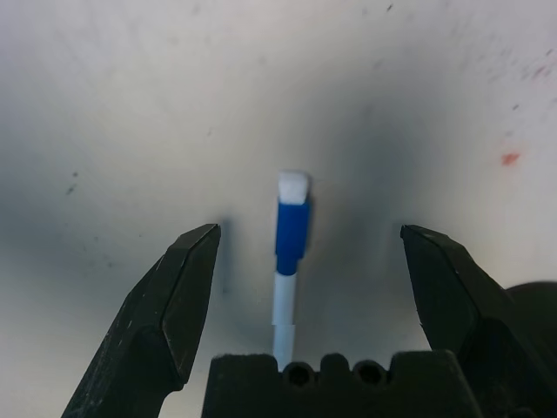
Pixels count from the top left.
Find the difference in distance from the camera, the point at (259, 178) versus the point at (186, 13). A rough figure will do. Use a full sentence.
The distance from the camera to the point at (259, 178) exceeds that to the point at (186, 13) by 1 inch.
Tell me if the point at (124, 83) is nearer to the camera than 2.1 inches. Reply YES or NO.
NO
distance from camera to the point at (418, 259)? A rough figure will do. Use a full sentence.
The z-distance from the camera to the point at (418, 259) is 4 inches.
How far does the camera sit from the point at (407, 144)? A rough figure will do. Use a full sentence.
The camera is separated from the point at (407, 144) by 5 inches.
